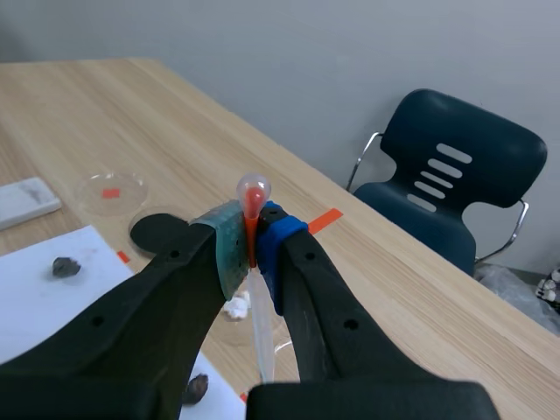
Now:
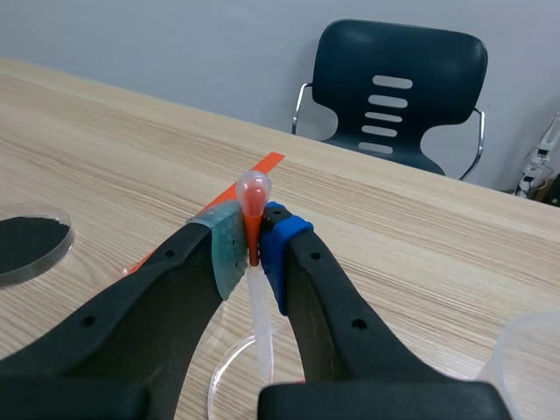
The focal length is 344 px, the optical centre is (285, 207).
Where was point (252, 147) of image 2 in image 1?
[321, 200]
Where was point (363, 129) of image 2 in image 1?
[415, 183]
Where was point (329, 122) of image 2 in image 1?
[388, 167]
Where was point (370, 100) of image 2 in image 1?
[429, 162]
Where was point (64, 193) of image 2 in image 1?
[193, 205]
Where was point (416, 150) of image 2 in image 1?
[457, 216]
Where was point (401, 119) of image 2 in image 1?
[452, 186]
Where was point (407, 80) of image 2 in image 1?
[468, 155]
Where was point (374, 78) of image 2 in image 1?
[439, 145]
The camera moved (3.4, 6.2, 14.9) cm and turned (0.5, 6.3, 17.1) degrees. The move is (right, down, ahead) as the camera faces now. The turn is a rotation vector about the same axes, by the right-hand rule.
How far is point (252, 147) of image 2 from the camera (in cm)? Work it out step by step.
Same point in image 1: (321, 200)
Lens distortion: small
Corrected for the turn = (321, 200) rotated by (-0.5, -6.3, -17.1) degrees = (280, 198)
Parallax in y = 198 − 147 = 51 px
Pixels from centre = 198 − 207 = -9 px
Depth = (focal length × move down − pixels from centre × move ahead) ÷ parallax = (344 × 6.2 − (-9) × 14.9) ÷ 51 = (2132.8 − (-134.1)) ÷ 51 = 2266.9 ÷ 51 = 44.4 cm
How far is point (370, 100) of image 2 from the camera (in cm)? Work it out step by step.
Same point in image 1: (429, 162)
Lens distortion: small
Corrected for the turn = (429, 162) rotated by (-0.5, -6.3, -17.1) degrees = (369, 133)
Parallax in y = 133 − 100 = 33 px
Pixels from centre = 133 − 207 = -74 px
Depth = (focal length × move down − pixels from centre × move ahead) ÷ parallax = (344 × 6.2 − (-74) × 14.9) ÷ 33 = (2132.8 − (-1102.6)) ÷ 33 = 3235.4 ÷ 33 = 98.0 cm
